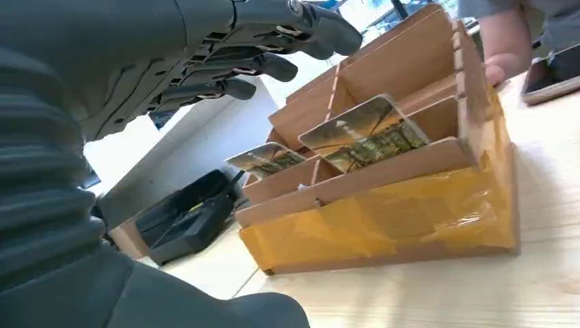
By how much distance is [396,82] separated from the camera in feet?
0.84

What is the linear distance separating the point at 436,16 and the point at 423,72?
0.139 feet

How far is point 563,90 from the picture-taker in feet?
0.91

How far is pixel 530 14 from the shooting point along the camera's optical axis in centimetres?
58.6

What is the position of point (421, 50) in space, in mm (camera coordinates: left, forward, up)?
(-100, 234, 95)

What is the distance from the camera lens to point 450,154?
0.14m

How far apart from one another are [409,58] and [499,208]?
0.490 feet

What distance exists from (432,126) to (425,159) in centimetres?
2.7

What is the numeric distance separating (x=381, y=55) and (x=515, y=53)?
1.649 ft

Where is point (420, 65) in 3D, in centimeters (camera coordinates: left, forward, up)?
(-10.1, 24.1, 8.5)

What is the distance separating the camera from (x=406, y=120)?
5.41 inches

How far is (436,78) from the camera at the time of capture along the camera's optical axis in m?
0.24

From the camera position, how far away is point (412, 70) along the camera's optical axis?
0.24 metres

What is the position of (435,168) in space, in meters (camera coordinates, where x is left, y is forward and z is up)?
(-0.070, 0.149, 0.000)

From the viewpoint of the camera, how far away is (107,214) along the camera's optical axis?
1028 mm

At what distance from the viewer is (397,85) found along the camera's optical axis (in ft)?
0.84
